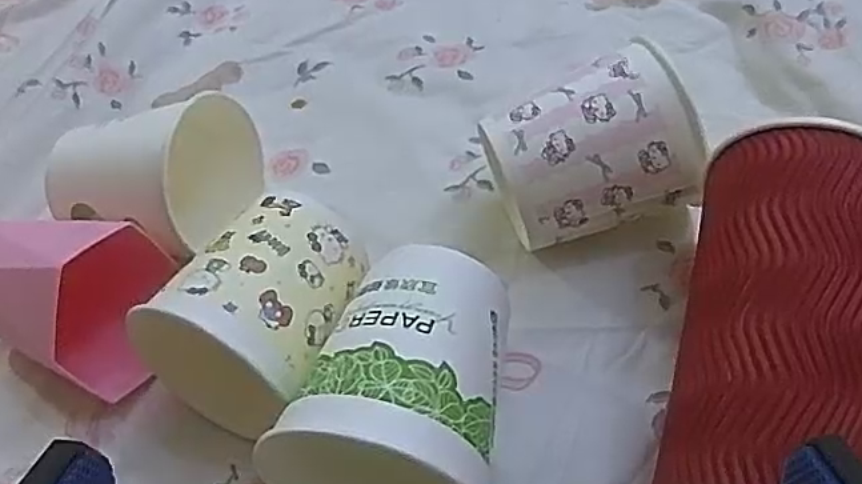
Query: Would you be wrong to say the pink patterned cup at x=597, y=142 is in neither the centre nor the right of the picture?
Result: yes
Query: To set a cup down right next to the plain white cup at x=151, y=168, which side of the image should it go on, left or right?
Result: left
Query: Were the plain white cup at x=151, y=168 exchanged with an item placed at the very middle of the picture, in which direction, right or left, would the item be carried?
Result: left
Query: Splitting the image with a vertical line between the tall red ribbed cup at x=790, y=342 and the green-printed paper cup at x=397, y=408, is the tall red ribbed cup at x=790, y=342 in the left or right part?
Result: right
Query: Using pixel coordinates with the origin at the top-left corner, does the pink faceted cup at x=57, y=291 have a smaller x value than the yellow cartoon cup at x=251, y=315?
Result: yes
Query: Which direction, right or left as seen in the image, should the tall red ribbed cup at x=790, y=342 be nudged to get it closer to the pink faceted cup at x=57, y=291?
Result: left
